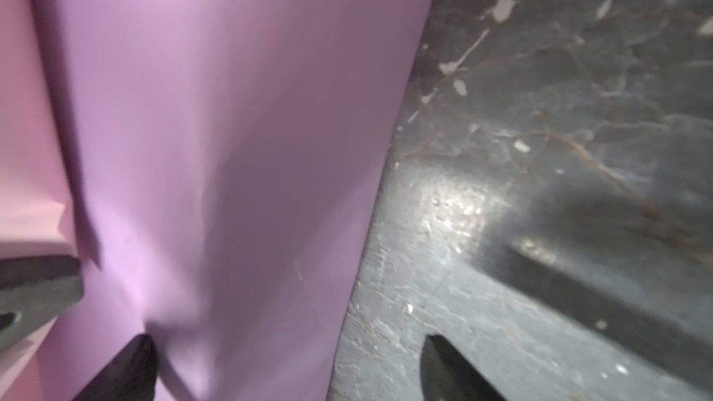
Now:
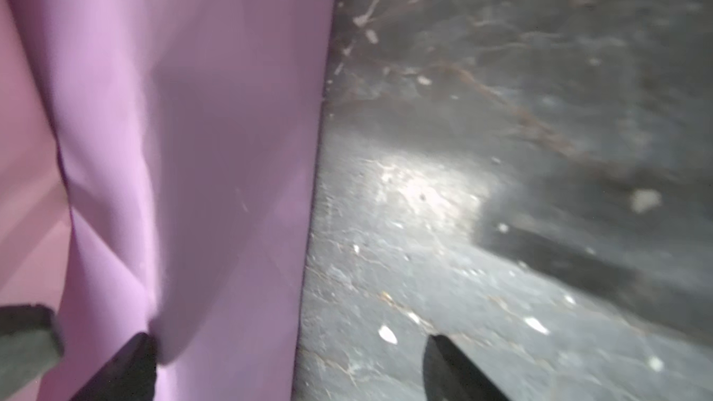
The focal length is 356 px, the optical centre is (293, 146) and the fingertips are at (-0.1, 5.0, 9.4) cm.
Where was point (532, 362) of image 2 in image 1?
out of view
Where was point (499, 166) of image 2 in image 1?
[607, 257]
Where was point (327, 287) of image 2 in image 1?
[369, 339]
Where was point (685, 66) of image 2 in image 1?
out of view
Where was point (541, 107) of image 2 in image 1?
[678, 202]
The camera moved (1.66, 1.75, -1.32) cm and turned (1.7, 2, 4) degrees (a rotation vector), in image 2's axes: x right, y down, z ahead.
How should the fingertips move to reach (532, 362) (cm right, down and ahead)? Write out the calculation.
Match in image 1: out of view, so can't triangulate
Depth by eye ~ 11.5 cm
Right of the camera ~ 7.8 cm
Down from the camera ~ 6.6 cm
Offset = (right, down, depth) - fingertips = (7.8, 6.6, 11.5) - (-0.1, 5.0, 9.4) = (7.9, 1.6, 2.1) cm
Between the fingers? no
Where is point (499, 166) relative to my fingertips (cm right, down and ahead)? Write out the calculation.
Match in image 1: (607, 257)
Lens distortion: small
Without the rotation = (607, 257) rotated by (-1.7, -2, -4) degrees = (595, 244)
Shift in x = 595 - 499 = 96 px
Pixels from centre = 595 - 293 = 302 px
Depth = (focal length * move right - pixels from centre * move ahead) / shift = (356 * 1.66 - 302 * (-1.32)) / 96 = (590.96 - (-398.64)) / 96 = 989.6 / 96 = 10.3 cm
Right of the camera = (x - centre x) * depth / focal length = (499 - 293) * 10.3 / 356 = 6.0 cm
Down from the camera = (y - centre y) * depth / focal length = (166 - 146) * 10.3 / 356 = 0.6 cm
Offset = (right, down, depth) - fingertips = (6.0, 0.6, 10.3) - (-0.1, 5.0, 9.4) = (6.1, -4.4, 0.9) cm
Between the fingers? no
